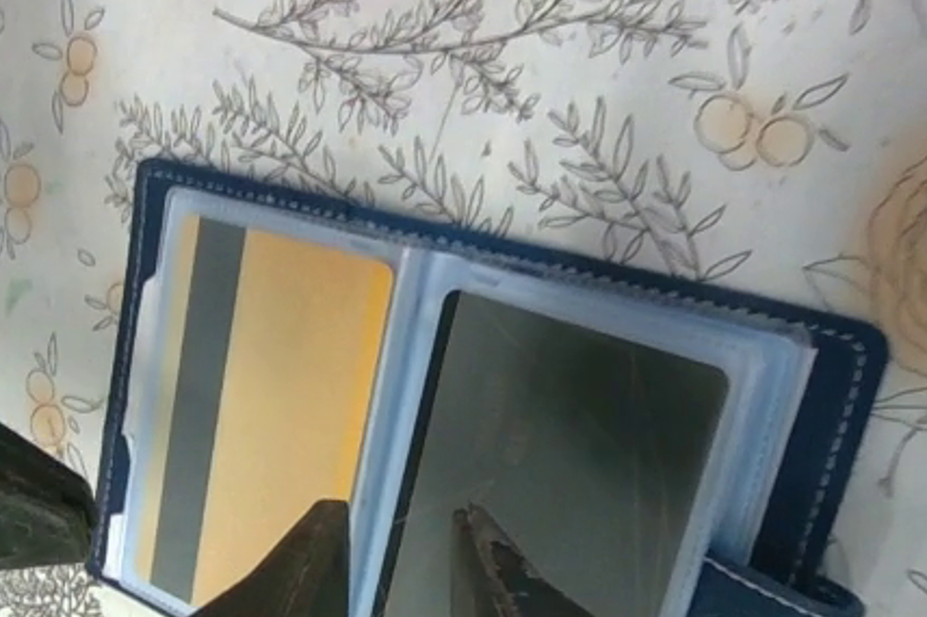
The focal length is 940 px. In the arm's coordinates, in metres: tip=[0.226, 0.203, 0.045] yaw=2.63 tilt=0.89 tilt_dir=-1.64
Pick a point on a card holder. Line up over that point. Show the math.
Card holder: pixel (397, 364)
Going straight down, the gripper lands at: (497, 484)
Offset right in the picture ~ -0.015 m
Offset up in the picture ~ 0.024 m
Picture right, in the arm's axes = (cos(yaw), sin(yaw)) = (cos(2.63), sin(2.63)) = (-0.872, 0.490)
Picture up, in the arm's axes = (-sin(yaw), cos(yaw)) = (-0.490, -0.872)
Move = offset right * picture right + offset up * picture up = -0.015 * (-0.872, 0.490) + 0.024 * (-0.490, -0.872) = (0.001, -0.028) m
Target = tip + move = (0.226, 0.203) + (0.001, -0.028) = (0.227, 0.175) m
Distance to move = sqrt(0.001**2 + (-0.028)**2) = 0.028 m
Lined up to begin with (within 0.02 m)? 0.028 >= 0.02, so no
